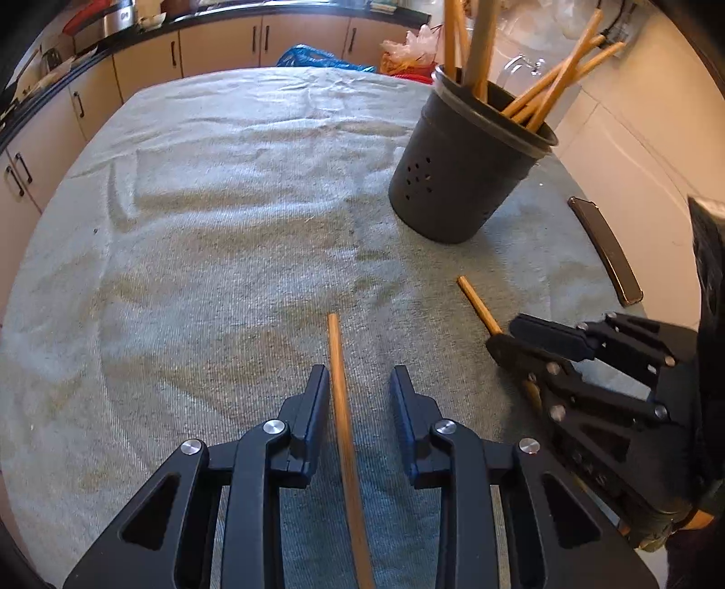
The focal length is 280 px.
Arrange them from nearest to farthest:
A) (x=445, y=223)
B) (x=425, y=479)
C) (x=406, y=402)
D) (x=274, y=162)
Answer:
(x=425, y=479) → (x=406, y=402) → (x=445, y=223) → (x=274, y=162)

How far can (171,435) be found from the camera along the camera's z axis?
9.7 cm

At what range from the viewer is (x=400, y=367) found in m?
0.12

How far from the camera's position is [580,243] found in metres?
0.24

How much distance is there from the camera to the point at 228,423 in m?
0.11

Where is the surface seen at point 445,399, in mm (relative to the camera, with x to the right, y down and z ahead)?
(44, 51, 135)

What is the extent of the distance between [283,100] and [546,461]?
0.35m

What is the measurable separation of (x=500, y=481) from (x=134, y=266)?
204 millimetres

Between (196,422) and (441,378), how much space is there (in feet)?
0.41

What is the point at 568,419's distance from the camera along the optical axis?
8.1 centimetres

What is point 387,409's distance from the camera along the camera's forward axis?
0.13 meters

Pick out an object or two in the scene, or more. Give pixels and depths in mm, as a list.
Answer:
- grey-blue cloth (218, 204): 159 mm

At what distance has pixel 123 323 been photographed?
11.2 centimetres

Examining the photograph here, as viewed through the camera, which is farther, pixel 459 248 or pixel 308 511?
pixel 459 248

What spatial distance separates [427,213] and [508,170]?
5.9 centimetres

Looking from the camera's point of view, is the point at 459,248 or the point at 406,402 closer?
the point at 406,402

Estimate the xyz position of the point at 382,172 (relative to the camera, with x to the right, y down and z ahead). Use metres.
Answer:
(0.017, -0.103, 0.204)

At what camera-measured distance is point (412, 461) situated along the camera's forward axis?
68 millimetres
